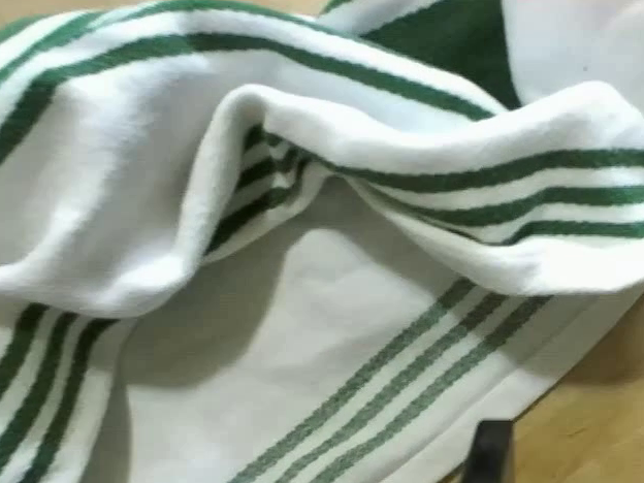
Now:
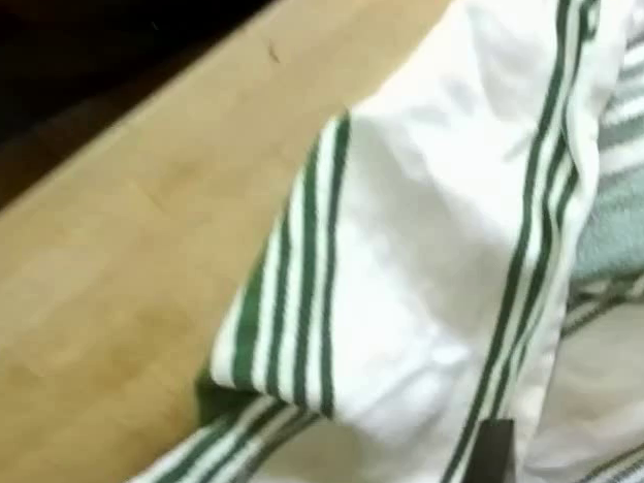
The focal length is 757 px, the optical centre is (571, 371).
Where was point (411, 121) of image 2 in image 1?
out of view
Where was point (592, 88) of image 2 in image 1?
out of view
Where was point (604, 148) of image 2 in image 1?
out of view
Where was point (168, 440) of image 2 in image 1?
out of view
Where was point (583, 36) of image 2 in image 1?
out of view
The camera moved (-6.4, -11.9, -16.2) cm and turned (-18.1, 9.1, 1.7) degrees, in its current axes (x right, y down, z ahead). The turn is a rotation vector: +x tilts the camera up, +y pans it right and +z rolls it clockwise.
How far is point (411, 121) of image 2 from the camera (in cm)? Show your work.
Same point in image 1: out of view, so can't triangulate
Estimated depth ≈ 34.0 cm
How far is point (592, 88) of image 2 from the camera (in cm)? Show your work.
Same point in image 1: out of view, so can't triangulate
Estimated depth ≈ 35.0 cm
